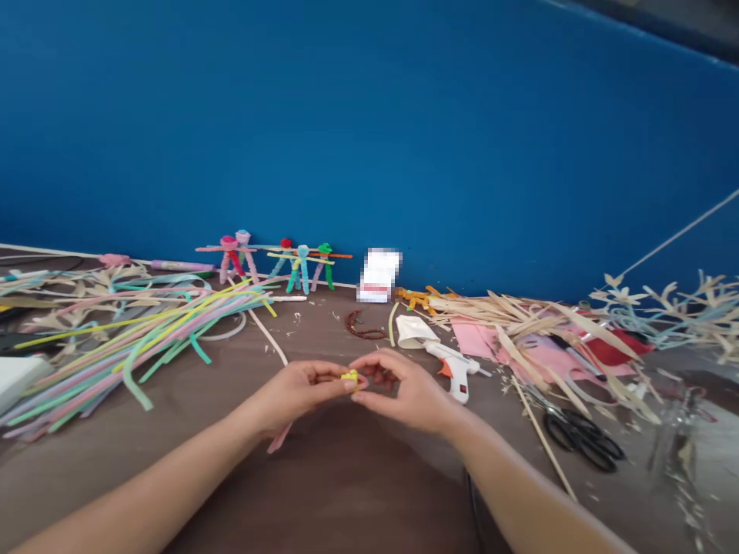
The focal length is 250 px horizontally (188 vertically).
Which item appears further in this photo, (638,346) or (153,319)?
(638,346)

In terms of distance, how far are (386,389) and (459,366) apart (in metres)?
0.172

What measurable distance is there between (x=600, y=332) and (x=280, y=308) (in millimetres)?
643

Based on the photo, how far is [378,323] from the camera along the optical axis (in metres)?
0.489

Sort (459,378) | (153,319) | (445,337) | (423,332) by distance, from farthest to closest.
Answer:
1. (445,337)
2. (423,332)
3. (459,378)
4. (153,319)

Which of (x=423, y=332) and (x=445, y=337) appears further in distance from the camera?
(x=445, y=337)

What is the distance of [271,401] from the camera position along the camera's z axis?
9.15 inches

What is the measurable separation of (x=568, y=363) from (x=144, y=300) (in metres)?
0.776

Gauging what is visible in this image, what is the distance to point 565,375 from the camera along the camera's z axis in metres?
0.467

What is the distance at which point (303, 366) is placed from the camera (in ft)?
0.893

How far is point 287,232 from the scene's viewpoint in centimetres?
149.2

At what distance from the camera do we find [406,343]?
44.5 centimetres

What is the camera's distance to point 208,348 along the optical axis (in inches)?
14.61

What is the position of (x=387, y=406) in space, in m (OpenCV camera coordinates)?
(0.017, 0.170, 0.250)

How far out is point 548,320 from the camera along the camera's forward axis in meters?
0.571

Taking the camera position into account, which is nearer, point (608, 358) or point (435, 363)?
point (435, 363)

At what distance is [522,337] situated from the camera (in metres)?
0.524

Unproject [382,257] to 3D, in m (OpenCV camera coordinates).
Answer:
(0.027, -0.053, 0.507)

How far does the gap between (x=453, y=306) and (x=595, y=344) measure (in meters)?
0.320

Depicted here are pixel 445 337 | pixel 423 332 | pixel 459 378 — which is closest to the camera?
pixel 459 378

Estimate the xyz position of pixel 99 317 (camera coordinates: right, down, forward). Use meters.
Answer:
(-0.396, 0.079, 0.360)

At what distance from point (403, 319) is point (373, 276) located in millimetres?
128

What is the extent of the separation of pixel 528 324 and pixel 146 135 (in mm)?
2144
